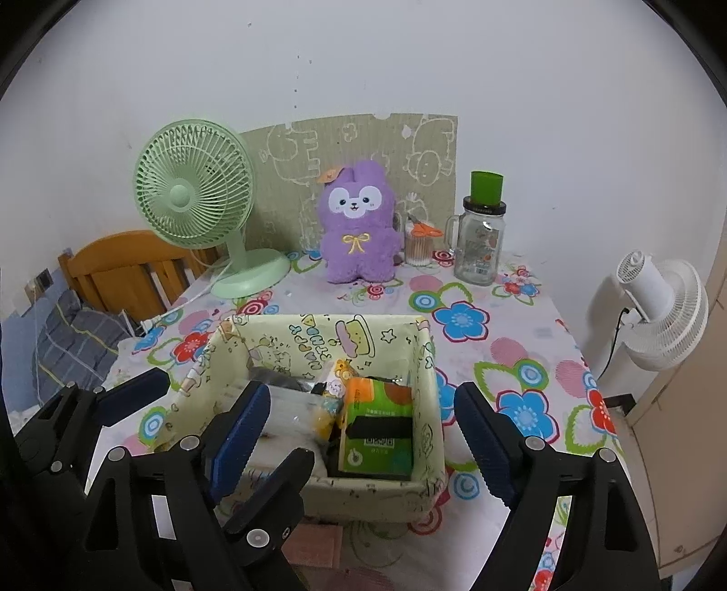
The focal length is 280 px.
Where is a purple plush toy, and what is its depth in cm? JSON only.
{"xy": [359, 227], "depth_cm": 43.7}
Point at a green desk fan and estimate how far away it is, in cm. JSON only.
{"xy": [196, 200], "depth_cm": 32.3}
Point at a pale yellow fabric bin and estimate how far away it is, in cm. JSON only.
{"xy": [427, 364], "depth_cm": 19.5}
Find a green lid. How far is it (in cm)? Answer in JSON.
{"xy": [486, 188], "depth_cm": 36.0}
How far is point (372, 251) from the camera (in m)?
0.444
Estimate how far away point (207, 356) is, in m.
0.217
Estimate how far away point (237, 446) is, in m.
0.078
